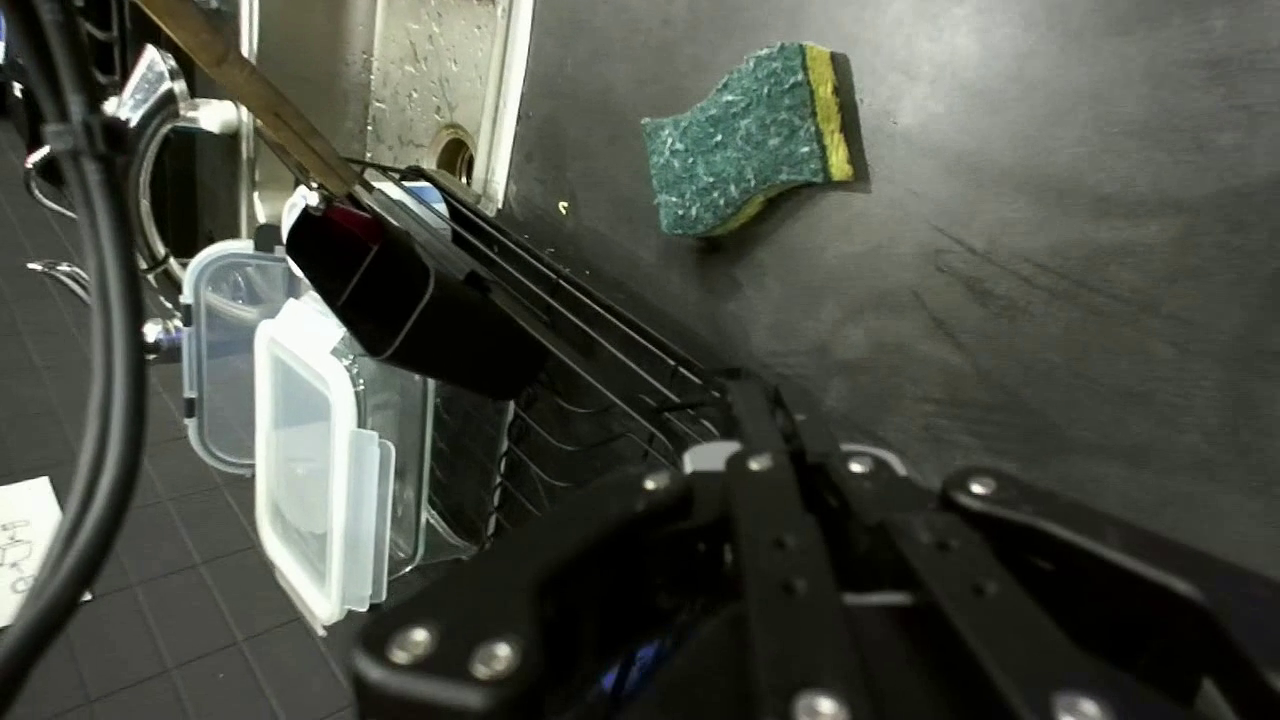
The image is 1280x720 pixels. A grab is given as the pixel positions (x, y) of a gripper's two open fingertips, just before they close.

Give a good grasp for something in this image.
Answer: [[693, 102], [735, 245]]

